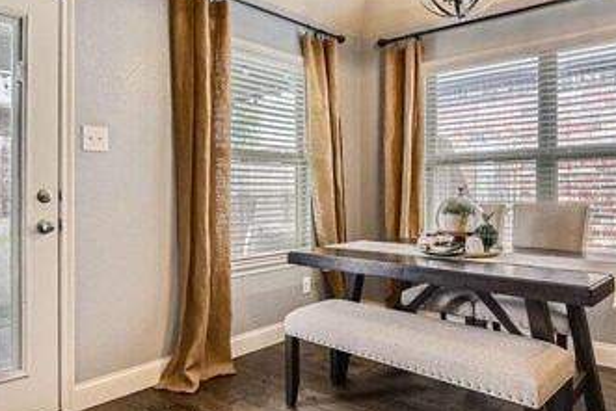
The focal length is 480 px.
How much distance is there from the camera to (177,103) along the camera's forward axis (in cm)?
282

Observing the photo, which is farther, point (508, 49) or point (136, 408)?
point (508, 49)

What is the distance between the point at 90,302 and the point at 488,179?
2737 millimetres

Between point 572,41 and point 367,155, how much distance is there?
1.79 metres

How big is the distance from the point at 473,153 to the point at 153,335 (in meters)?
2.54

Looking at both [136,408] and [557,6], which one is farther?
[557,6]

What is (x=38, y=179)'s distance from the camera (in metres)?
2.35

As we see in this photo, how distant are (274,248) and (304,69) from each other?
4.49 feet

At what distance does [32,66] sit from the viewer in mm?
2314

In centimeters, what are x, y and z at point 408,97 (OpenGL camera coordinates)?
(80, 85, -369)

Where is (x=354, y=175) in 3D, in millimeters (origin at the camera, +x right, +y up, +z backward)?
(422, 264, -4148)

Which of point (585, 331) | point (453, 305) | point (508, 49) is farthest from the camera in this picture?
point (508, 49)

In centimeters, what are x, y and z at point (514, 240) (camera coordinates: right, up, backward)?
(128, -21, -287)

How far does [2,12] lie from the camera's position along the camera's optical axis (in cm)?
223

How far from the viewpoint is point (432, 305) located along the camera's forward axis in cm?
273

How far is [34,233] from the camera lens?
2.35 meters

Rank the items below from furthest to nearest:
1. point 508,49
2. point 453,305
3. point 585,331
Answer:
point 508,49, point 453,305, point 585,331

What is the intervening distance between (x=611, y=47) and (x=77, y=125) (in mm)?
3185

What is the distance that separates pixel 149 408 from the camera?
99.9 inches

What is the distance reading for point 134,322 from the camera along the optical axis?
2.72 meters

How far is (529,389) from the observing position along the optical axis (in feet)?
5.32

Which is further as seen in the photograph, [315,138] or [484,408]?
[315,138]

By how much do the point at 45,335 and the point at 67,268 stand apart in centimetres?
33
